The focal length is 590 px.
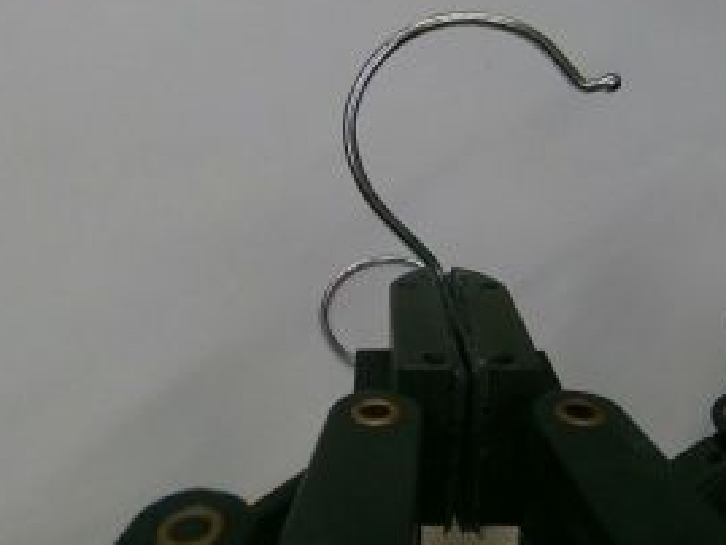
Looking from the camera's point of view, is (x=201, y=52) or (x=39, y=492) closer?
(x=39, y=492)

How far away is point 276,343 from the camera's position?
0.19 meters

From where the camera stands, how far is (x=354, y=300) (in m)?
0.20

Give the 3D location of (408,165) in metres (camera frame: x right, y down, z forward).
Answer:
(0.019, -0.044, 0.241)

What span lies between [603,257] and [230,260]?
0.445 ft

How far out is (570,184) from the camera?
235 millimetres

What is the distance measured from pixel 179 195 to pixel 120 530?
12.3cm

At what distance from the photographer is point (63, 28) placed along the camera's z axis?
294 mm

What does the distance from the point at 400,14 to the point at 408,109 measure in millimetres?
76

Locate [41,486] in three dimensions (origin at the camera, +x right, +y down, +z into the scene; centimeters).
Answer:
(-8.9, 5.9, 16.3)

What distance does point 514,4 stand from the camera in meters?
0.32

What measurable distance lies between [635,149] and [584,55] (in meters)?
0.07

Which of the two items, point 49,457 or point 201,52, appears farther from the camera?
point 201,52

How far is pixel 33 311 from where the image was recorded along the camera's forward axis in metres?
0.20

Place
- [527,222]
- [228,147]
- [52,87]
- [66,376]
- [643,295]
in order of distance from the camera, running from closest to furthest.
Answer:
[66,376] → [643,295] → [527,222] → [228,147] → [52,87]

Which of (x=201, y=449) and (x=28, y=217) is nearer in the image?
(x=201, y=449)

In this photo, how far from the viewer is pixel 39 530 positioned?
15.6 centimetres

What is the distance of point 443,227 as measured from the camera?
221 mm

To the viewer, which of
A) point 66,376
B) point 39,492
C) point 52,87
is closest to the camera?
point 39,492

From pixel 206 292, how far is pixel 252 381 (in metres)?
0.04

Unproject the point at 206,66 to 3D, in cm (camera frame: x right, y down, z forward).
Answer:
(-7.3, -9.7, 27.8)

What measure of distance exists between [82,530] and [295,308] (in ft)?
0.29

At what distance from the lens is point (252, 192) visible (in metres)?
0.23
